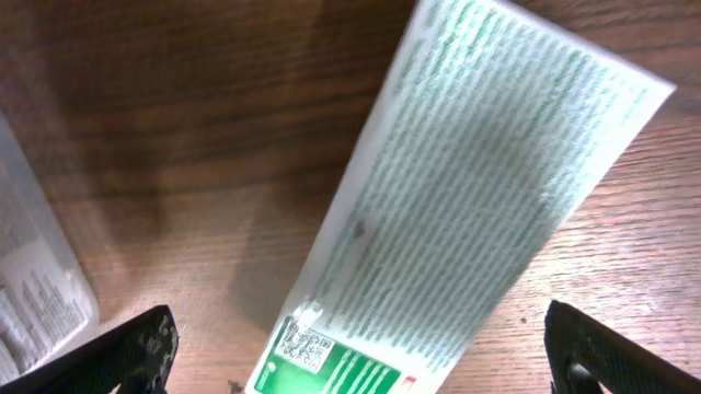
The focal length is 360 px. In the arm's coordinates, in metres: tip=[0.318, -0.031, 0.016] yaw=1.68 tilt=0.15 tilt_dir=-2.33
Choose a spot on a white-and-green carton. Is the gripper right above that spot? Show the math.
White-and-green carton: at (512, 109)
Where the gripper would land: (346, 326)
Error right in the picture ~ 0.032 m
Error up in the picture ~ 0.057 m
Picture right, in the arm's axes = (cos(yaw), sin(yaw)) = (cos(1.68), sin(1.68)) = (-0.109, 0.994)
Picture up, in the arm's axes = (-sin(yaw), cos(yaw)) = (-0.994, -0.109)
Move = error right * picture right + error up * picture up = 0.032 * (-0.109, 0.994) + 0.057 * (-0.994, -0.109) = (-0.060, 0.026) m
New position = tip + move = (0.318, -0.031) + (-0.060, 0.026) = (0.258, -0.005) m
Length of the move = sqrt((-0.060)**2 + 0.026**2) = 0.065 m
Lined up (within 0.02 m)? 0.065 >= 0.02, so no
